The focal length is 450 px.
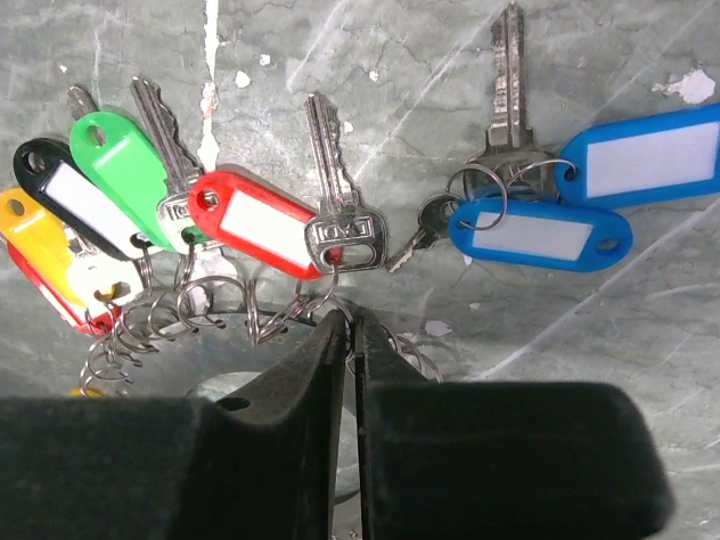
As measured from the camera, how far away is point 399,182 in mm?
127

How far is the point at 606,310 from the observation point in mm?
135

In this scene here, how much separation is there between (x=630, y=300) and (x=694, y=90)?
0.059 meters

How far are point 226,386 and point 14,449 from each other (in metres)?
0.158

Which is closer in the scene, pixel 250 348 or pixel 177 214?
pixel 177 214

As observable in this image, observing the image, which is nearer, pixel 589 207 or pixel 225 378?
pixel 589 207

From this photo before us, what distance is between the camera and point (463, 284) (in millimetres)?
140

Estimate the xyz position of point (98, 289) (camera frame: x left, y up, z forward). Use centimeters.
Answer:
(9.7, -0.7, 16.7)

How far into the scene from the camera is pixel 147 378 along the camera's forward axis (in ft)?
0.635

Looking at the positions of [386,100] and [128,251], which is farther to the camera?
[128,251]

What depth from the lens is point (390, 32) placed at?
107 millimetres

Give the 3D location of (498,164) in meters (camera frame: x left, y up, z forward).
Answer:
(-0.037, 0.028, 0.117)

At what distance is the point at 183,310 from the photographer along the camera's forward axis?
165mm

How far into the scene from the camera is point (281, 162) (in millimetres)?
131

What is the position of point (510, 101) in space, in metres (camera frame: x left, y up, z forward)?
(-0.037, 0.042, 0.109)

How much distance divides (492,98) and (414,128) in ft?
0.069

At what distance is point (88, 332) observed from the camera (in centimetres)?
18.2

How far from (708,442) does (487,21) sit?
0.160 meters

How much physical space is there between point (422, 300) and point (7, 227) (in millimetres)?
145

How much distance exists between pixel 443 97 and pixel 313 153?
39mm

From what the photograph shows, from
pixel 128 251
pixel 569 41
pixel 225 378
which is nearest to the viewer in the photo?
pixel 569 41

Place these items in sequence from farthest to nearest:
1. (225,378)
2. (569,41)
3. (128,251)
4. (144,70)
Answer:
(225,378) → (128,251) → (144,70) → (569,41)

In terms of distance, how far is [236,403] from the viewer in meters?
0.079
